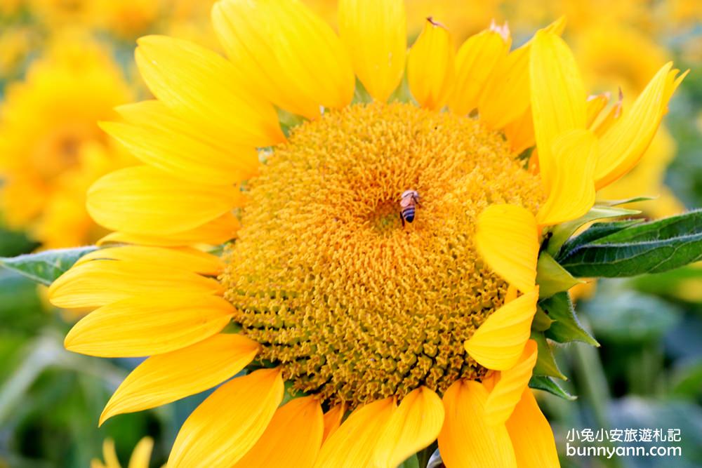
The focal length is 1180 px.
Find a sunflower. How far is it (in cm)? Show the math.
Location: (631, 78)
Opposite edges: (610, 22), (659, 217)
Apparent span = √((659 − 610)² + (217 − 22)²) = 201 px
Real span ≈ 17.4 cm
Depth = focal length × real span ÷ apparent span = 1180 × 17.4 ÷ 201 = 102.1 cm
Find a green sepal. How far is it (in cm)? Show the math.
Location: (576, 224)
Opposite edges: (546, 246), (637, 210)
Apparent span = √((637 − 546)² + (246 − 210)²) = 98 px
Real span ≈ 3.2 cm
Depth = focal length × real span ÷ apparent span = 1180 × 3.2 ÷ 98 = 38.5 cm
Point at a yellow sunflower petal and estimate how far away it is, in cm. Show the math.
Location: (123, 283)
Opposite edges: (48, 288), (215, 280)
Apparent span = √((215 − 48)² + (288 − 280)²) = 167 px
Real span ≈ 5.9 cm
Depth = focal length × real span ÷ apparent span = 1180 × 5.9 ÷ 167 = 41.7 cm
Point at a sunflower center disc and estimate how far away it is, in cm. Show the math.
Location: (365, 255)
Opposite edges: (295, 387), (452, 115)
Apparent span = √((452 − 295)² + (387 − 115)²) = 314 px
Real span ≈ 11.0 cm
Depth = focal length × real span ÷ apparent span = 1180 × 11.0 ÷ 314 = 41.3 cm
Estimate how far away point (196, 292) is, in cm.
42.6
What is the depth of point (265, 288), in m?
0.42
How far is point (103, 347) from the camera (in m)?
0.40
